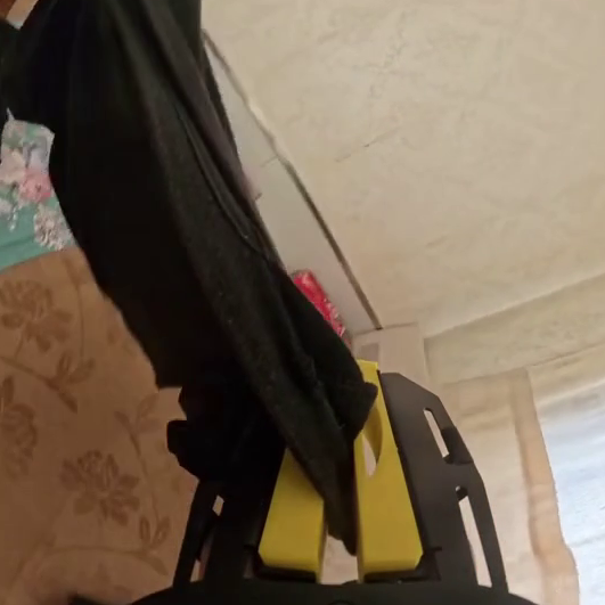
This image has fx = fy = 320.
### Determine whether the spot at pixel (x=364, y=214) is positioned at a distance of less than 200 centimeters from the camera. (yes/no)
yes

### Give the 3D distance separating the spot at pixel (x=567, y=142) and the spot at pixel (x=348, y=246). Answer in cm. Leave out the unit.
111.3

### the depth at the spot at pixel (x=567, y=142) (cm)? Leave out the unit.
98.9

